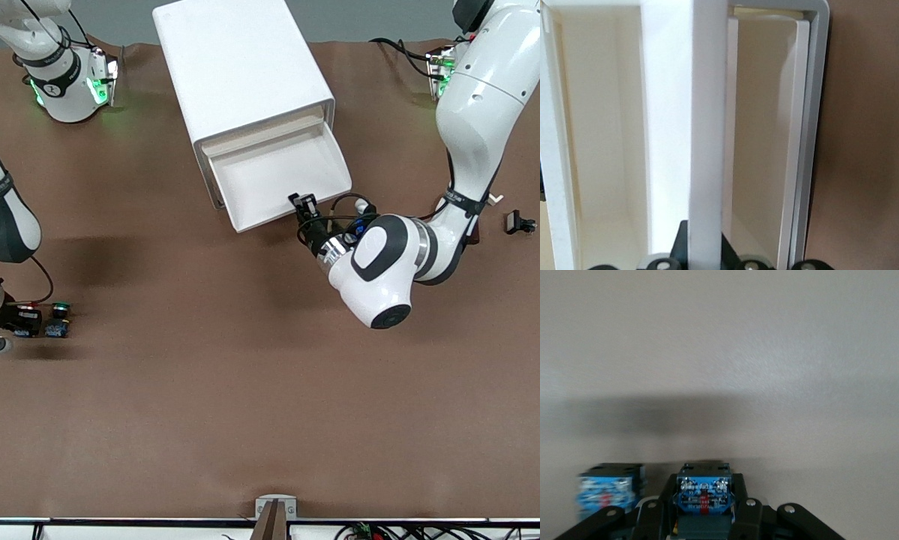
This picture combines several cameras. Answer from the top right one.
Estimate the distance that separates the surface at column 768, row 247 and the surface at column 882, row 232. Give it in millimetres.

145 mm

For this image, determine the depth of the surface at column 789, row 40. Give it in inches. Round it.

11 in

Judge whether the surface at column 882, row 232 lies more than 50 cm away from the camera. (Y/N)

N

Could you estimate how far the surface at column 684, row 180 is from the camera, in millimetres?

126 mm

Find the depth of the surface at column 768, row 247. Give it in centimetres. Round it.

36 cm

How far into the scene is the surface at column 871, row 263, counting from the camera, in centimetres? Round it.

26 cm

